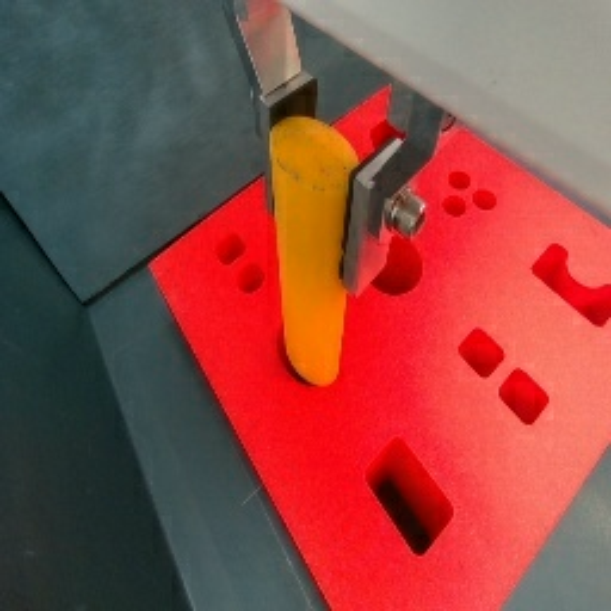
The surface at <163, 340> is 0 centimetres above the work surface.
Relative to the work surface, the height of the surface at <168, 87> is 7 centimetres.
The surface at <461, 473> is 5 centimetres above the work surface.
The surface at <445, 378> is 5 centimetres above the work surface.
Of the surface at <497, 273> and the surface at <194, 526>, the surface at <194, 526> is lower.
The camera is 23 centimetres above the work surface.
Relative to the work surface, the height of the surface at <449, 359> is 5 centimetres.
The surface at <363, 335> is 5 centimetres above the work surface.
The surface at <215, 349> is 5 centimetres above the work surface.
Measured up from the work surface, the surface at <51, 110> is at 8 centimetres.
